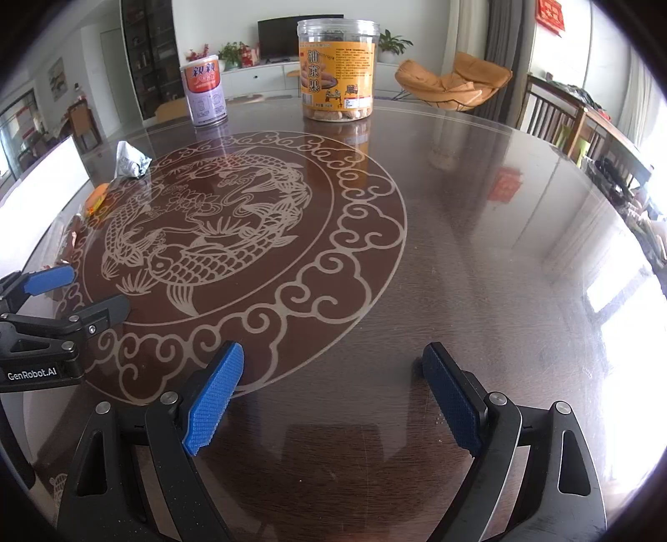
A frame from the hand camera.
- Compared with the surface at [127, 153], is the surface at [308, 267] closer to the camera?
- Yep.
- Is the surface at [182, 390] in excess of 10 cm from the lens?
- Nope.
- Where along the depth axis is the surface at [505, 243], counting from the camera? Report lengths in centimeters.
- ~17.0 cm.
- how far away is the surface at [433, 432] from the camera in this shot
Report lengths in centimeters.
- ~9.6 cm.
- Tell me if the surface at [450, 98] is beyond 300 cm from the camera.
- Nope.
- How far would I have to move to get from the surface at [127, 153] to the surface at [450, 98] in a straight line? Report lengths in centimeters.
- ~176.8 cm.
